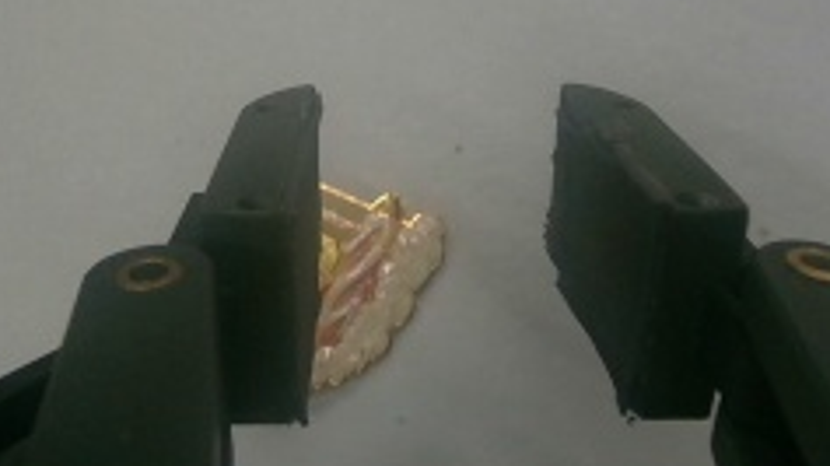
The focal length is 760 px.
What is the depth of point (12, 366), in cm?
14.6
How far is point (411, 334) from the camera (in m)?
0.135
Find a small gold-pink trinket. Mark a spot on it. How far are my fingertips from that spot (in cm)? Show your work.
Where the fingertips would meet: at (444, 198), depth ≈ 11.2 cm
Small gold-pink trinket: at (379, 289), depth ≈ 13.8 cm
Forward = object depth − fingertip depth = 13.8 − 11.2 = 2.6 cm
Right of the fingertips ≈ -1.0 cm
Down from the fingertips ≈ 1.8 cm
Total distance = √(forward² + right² + down²) = √(2.6² + (-1.0)² + 1.8²) = 3.3 cm
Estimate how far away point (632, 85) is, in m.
0.148
